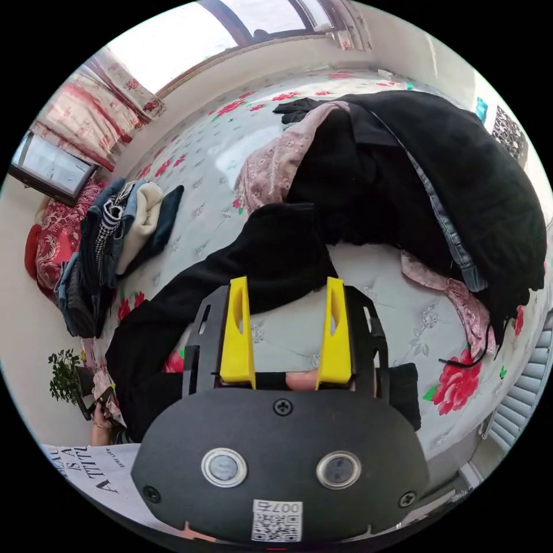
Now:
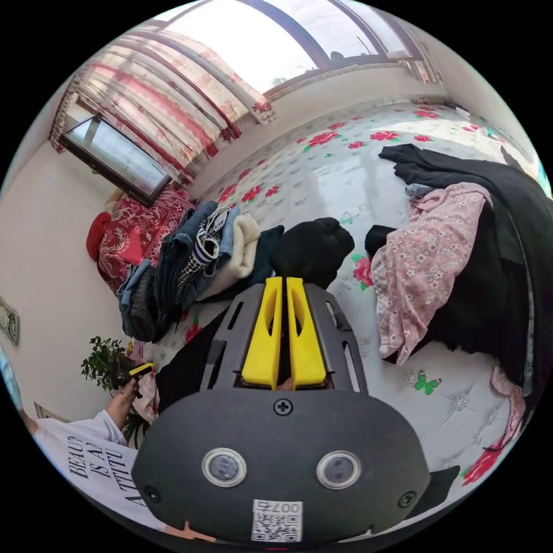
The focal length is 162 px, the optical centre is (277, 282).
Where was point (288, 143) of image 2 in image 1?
[201, 116]
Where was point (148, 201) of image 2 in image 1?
[72, 201]
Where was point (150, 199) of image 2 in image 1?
[74, 197]
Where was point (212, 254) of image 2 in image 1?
[117, 217]
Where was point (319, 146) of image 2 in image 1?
[226, 114]
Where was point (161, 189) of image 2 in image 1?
[83, 185]
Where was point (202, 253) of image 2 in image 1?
[109, 218]
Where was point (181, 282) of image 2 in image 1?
[98, 253]
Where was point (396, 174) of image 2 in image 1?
[282, 122]
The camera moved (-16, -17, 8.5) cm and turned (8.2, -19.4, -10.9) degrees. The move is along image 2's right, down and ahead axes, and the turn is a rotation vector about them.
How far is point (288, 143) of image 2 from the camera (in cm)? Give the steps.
In image 1: (201, 116)
Lens distortion: too large to triangulate
Depth: about 129.6 cm
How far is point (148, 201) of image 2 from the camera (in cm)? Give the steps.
In image 1: (72, 201)
Lens distortion: too large to triangulate
Depth: about 147.4 cm
